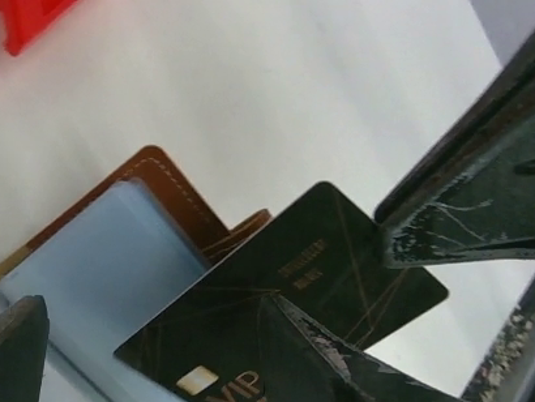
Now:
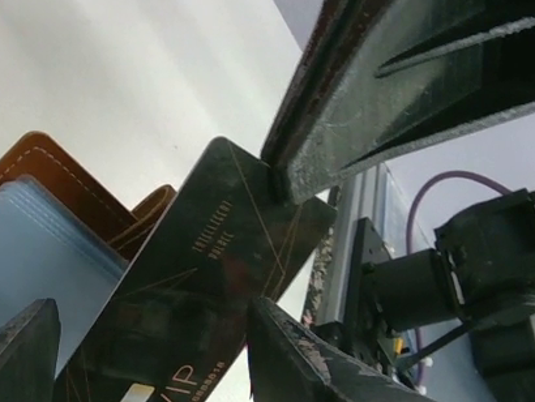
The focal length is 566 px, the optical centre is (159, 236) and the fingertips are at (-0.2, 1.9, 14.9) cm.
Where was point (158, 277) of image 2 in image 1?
[234, 286]
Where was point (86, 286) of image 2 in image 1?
[176, 285]
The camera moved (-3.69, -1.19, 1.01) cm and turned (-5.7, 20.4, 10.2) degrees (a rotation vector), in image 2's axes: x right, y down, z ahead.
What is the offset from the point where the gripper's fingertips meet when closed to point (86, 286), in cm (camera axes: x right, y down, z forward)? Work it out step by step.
In image 1: (176, 285)
Lens distortion: small
With the camera's turn undone = (176, 285) rotated by (5.7, -20.4, -10.2) degrees = (-27, 244)
Parallax in x = -27 - 86 = -113 px
Pixels from centre = -27 - 159 = -186 px
Depth = (focal length * move right - pixels from centre * move ahead) / parallax = (566 * (-3.69) - (-186) * 1.01) / (-113) = (-2088.54 - (-187.86)) / (-113) = -1900.68 / (-113) = 16.8 cm
Right of the camera = (x - centre x) * depth / focal length = (86 - 159) * 16.8 / 566 = -2.2 cm
Down from the camera = (y - centre y) * depth / focal length = (286 - 236) * 16.8 / 566 = 1.5 cm
From the fingertips = (right, down, depth) - fingertips = (-2.2, 1.5, 16.8) - (-0.2, 1.9, 14.9) = (-2.0, -0.4, 1.9) cm
Would closing now pinch that exact spot? maybe
